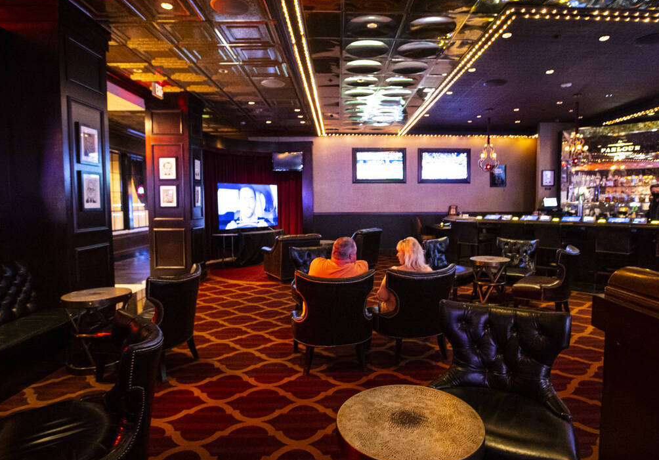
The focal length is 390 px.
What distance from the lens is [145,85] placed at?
6.70m

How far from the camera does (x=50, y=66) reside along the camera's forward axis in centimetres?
393

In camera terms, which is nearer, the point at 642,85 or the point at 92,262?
the point at 92,262

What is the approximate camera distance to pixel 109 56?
17.4 feet

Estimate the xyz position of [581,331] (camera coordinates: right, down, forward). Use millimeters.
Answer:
(2916, 1168, 4433)

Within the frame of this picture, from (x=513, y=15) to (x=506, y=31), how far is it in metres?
0.41

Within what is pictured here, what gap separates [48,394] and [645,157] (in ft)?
38.4

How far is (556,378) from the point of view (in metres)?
3.28

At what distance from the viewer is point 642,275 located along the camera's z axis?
1.00 meters

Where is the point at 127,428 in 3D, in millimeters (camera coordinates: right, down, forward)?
(-922, 904, 1793)

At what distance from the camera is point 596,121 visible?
9.53 meters

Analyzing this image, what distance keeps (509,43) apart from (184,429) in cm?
550

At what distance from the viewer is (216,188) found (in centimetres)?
1012

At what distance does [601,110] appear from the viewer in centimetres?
880

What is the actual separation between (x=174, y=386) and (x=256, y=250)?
607 centimetres

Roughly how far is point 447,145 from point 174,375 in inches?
396

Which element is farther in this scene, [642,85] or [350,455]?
[642,85]

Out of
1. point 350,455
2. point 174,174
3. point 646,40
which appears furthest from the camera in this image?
point 174,174

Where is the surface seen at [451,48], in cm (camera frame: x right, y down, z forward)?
(166, -246, 518)

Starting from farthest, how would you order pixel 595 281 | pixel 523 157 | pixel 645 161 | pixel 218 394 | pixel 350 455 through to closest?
pixel 523 157, pixel 645 161, pixel 595 281, pixel 218 394, pixel 350 455

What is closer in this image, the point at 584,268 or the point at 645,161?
the point at 584,268

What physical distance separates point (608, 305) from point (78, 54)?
16.9ft

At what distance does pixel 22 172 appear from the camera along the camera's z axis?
13.2 feet
